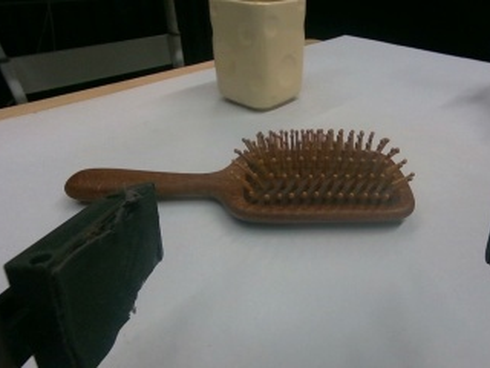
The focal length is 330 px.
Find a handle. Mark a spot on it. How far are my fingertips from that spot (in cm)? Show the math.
Where the fingertips would meet: pixel (320, 206), depth ≈ 11.4 cm
Handle: pixel (92, 183), depth ≈ 23.0 cm
Ahead = object depth - fingertip depth = 23.0 - 11.4 = 11.6 cm
Right of the fingertips ≈ -14.9 cm
Down from the fingertips ≈ -0.8 cm
Distance = sqrt(ahead^2 + right^2 + down^2) = sqrt(11.6^2 + (-14.9)^2 + (-0.8)^2) = 18.9 cm
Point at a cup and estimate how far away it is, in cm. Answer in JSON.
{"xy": [258, 26], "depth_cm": 32.1}
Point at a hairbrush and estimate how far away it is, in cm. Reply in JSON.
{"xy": [310, 175], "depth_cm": 22.4}
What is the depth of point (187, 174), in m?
0.24
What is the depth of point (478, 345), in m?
0.16
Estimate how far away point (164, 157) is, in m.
0.29
